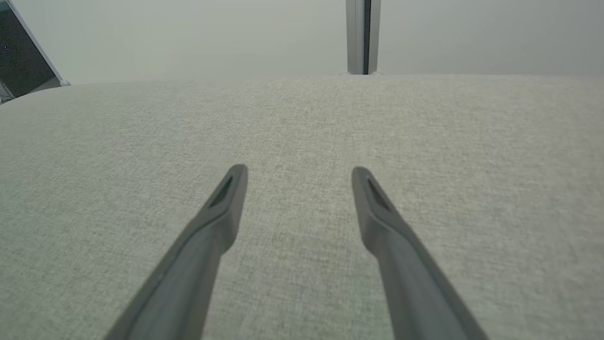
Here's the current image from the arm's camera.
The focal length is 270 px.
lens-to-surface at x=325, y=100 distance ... 24.9 cm.
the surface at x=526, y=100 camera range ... 21.4 cm.
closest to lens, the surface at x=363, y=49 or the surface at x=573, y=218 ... The surface at x=573, y=218.
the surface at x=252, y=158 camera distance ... 18.8 cm.
